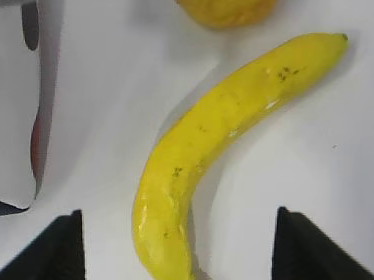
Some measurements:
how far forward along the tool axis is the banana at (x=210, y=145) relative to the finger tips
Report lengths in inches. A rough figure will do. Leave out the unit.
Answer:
6
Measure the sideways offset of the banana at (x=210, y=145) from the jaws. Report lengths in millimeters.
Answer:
22 right
